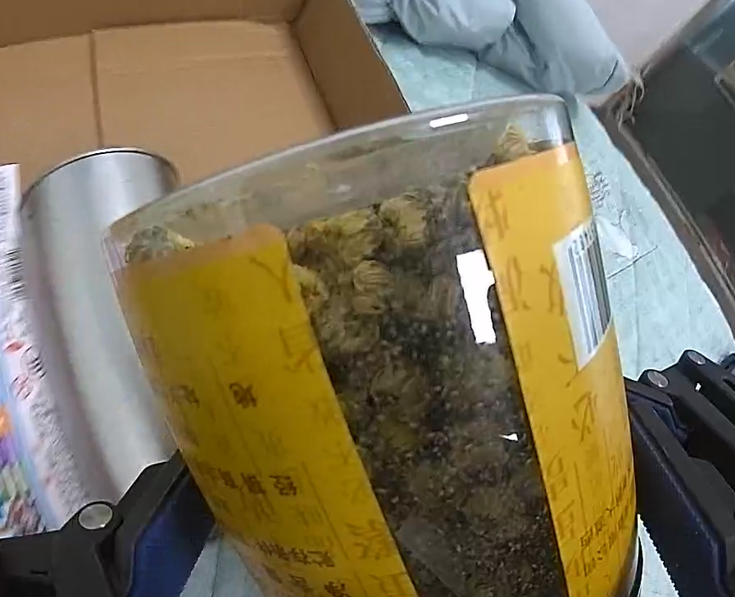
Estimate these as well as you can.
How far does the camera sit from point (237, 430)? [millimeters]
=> 69 millimeters
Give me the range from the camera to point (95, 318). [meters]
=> 0.199 meters
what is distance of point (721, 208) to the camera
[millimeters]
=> 1976 millimeters
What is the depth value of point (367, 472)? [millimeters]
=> 66 millimeters
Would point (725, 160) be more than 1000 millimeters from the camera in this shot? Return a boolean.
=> true
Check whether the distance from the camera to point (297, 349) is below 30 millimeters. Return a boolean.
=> false
